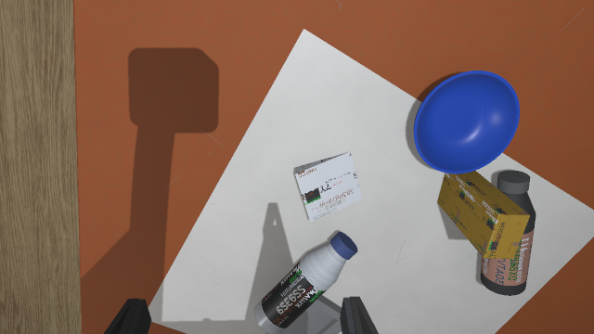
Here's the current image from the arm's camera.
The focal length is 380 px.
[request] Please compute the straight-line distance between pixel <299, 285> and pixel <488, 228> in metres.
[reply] ~0.203 m.
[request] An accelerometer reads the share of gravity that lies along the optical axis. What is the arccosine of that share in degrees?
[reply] ~24 degrees.
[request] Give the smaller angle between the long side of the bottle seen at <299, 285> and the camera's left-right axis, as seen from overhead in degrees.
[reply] ~50 degrees.
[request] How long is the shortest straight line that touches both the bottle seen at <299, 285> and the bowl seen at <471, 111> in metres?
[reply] ~0.121 m.
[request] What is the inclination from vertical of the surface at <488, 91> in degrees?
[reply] ~43 degrees.
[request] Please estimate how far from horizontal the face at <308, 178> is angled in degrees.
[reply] ~15 degrees.
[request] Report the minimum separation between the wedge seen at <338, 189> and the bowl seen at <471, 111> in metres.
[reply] ~0.066 m.
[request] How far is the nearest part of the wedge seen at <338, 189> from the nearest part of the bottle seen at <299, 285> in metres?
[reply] ~0.024 m.
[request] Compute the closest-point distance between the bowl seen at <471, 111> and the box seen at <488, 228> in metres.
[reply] ~0.005 m.
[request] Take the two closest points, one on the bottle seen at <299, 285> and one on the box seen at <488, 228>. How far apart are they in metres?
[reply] ~0.104 m.
